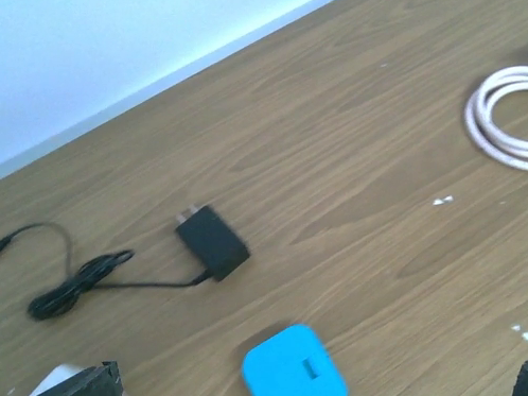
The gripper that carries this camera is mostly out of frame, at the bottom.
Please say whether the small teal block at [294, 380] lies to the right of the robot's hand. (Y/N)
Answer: N.
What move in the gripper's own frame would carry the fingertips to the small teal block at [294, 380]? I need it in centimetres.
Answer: left: 1.2, down: 13.3, forward: 14.1
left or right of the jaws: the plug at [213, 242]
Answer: left
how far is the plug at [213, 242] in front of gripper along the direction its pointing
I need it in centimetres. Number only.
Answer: 21.2
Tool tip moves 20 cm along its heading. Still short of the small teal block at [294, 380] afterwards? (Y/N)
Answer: N.
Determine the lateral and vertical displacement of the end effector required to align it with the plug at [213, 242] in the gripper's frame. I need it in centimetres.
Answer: left: 7.4, down: 6.5
